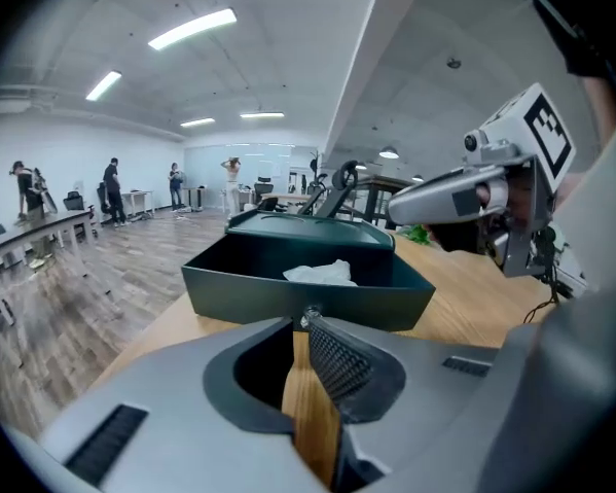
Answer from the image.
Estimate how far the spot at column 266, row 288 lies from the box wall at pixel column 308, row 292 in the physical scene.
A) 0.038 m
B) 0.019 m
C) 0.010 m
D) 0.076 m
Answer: A
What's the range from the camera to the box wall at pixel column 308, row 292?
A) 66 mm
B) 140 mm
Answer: B
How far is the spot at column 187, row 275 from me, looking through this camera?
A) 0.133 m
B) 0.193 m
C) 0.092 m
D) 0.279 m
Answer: A
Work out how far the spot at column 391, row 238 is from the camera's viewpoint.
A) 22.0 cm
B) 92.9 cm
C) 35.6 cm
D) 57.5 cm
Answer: A
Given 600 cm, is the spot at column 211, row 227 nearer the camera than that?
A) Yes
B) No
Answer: A
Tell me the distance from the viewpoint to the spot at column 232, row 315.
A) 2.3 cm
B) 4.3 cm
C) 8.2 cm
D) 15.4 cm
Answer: D
